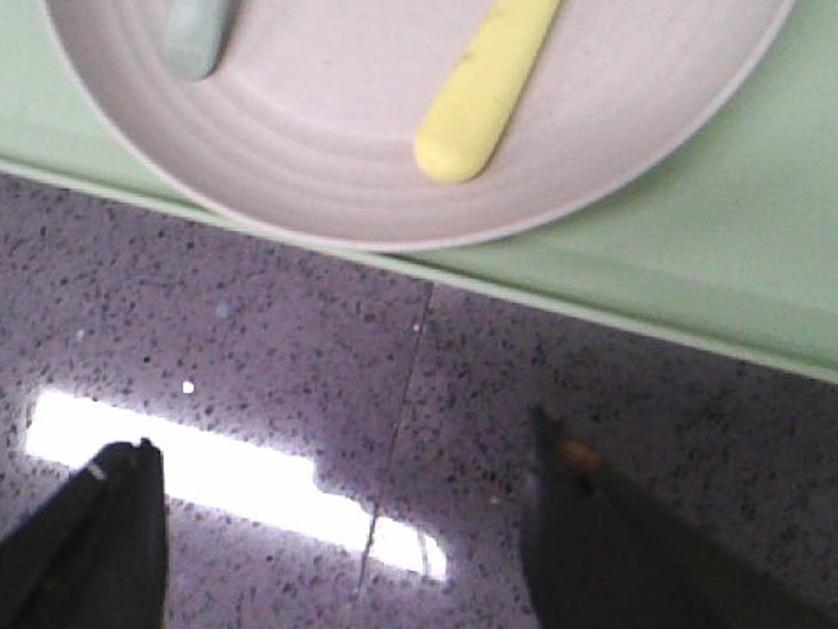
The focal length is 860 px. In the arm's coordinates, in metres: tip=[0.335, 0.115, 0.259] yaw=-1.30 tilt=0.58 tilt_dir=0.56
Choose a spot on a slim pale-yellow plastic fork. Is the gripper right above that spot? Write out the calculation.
Slim pale-yellow plastic fork: pixel (470, 113)
Where the gripper would land: (432, 460)
Gap right in the picture ≈ 0.017 m
Gap up in the picture ≈ 0.099 m
Picture right, in the arm's axes = (cos(yaw), sin(yaw)) = (cos(-1.30), sin(-1.30)) = (0.267, -0.964)
Picture up, in the arm's axes = (-sin(yaw), cos(yaw)) = (0.964, 0.267)
Move = gap right × picture right + gap up × picture up = 0.017 × (0.267, -0.964) + 0.099 × (0.964, 0.267) = (0.100, 0.010) m
New position = tip + move = (0.335, 0.115) + (0.100, 0.010) = (0.435, 0.125) m
Length of the move = √(0.100² + 0.010²) = 0.100 m
Lined up (within 0.02 m)? 0.100 ≥ 0.02, so no
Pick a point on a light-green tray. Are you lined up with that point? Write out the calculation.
Light-green tray: pixel (747, 251)
Where the gripper would land: (432, 460)
Gap right in the picture ≈ 0.091 m
Gap up in the picture ≈ 0.057 m
Picture right, in the arm's axes = (cos(yaw), sin(yaw)) = (cos(-1.30), sin(-1.30)) = (0.267, -0.964)
Picture up, in the arm's axes = (-sin(yaw), cos(yaw)) = (0.964, 0.267)
Move = gap right × picture right + gap up × picture up = 0.091 × (0.267, -0.964) + 0.057 × (0.964, 0.267) = (0.079, -0.073) m
New position = tip + move = (0.335, 0.115) + (0.079, -0.073) = (0.414, 0.042) m
Length of the move = √(0.079² + (-0.073)²) = 0.108 m
Lined up (within 0.02 m)? 0.108 ≥ 0.02, so no
